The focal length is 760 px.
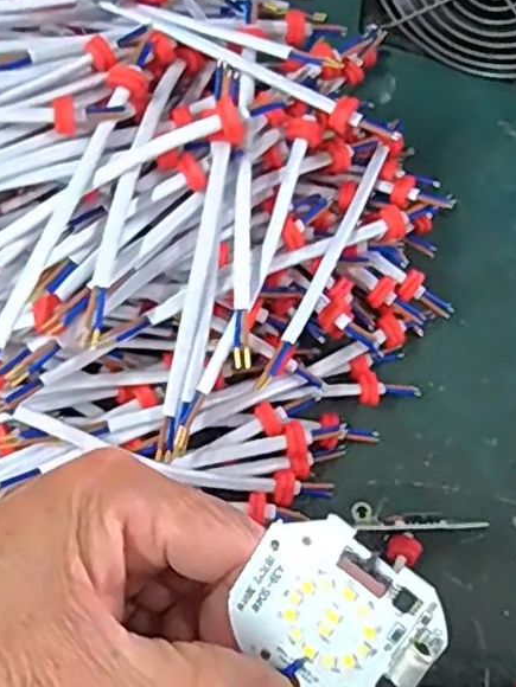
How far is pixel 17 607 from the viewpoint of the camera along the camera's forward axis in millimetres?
175

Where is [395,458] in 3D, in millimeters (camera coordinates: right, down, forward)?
(55, 46, 305)

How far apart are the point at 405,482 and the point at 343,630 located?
125mm

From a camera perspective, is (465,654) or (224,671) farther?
(465,654)

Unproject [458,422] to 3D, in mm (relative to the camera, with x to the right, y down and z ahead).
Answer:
(83, 32, 309)

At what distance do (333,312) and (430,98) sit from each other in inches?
5.86

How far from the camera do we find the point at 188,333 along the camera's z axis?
0.883 feet

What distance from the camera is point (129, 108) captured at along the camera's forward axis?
10.40 inches

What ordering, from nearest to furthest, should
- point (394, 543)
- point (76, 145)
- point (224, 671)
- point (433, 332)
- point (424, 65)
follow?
point (224, 671) → point (76, 145) → point (394, 543) → point (433, 332) → point (424, 65)

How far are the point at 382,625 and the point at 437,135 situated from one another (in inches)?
9.99

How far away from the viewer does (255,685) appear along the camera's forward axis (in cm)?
18.1

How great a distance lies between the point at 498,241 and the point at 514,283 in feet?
0.072

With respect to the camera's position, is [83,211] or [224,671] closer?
[224,671]

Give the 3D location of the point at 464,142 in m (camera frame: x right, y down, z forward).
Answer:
(0.101, -0.098, 0.359)

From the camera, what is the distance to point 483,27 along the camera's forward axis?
1.123 ft

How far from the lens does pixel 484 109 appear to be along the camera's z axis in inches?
14.37

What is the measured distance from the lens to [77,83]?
0.265m

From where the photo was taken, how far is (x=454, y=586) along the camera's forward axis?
0.287 metres

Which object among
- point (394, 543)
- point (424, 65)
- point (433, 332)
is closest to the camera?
point (394, 543)

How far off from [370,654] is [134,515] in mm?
65

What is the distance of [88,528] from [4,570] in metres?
0.020

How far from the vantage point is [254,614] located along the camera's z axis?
0.628ft
